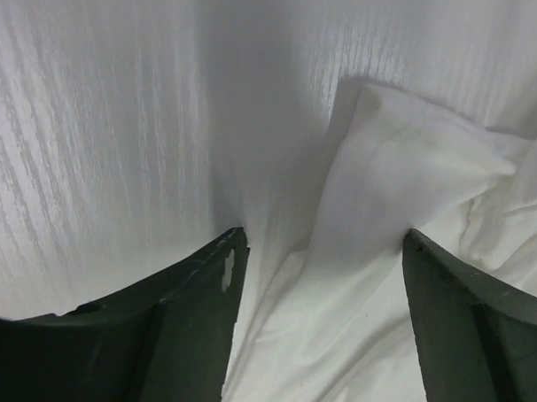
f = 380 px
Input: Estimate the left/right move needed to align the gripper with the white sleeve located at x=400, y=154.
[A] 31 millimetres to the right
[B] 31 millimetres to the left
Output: A
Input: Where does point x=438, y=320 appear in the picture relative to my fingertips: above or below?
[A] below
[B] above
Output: A
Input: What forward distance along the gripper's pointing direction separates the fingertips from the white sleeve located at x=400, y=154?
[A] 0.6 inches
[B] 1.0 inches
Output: B
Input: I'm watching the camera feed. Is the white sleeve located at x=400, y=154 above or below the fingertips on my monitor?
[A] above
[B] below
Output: A
